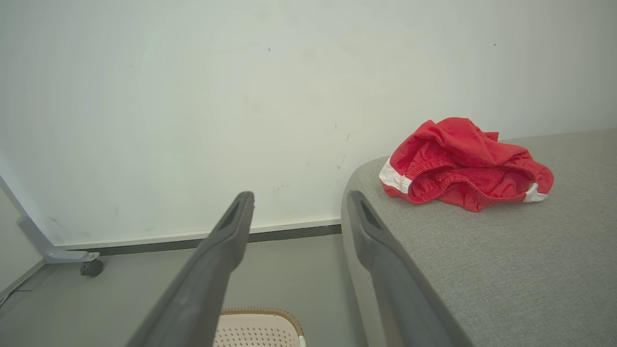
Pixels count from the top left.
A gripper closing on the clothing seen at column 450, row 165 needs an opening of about 11.7 cm.
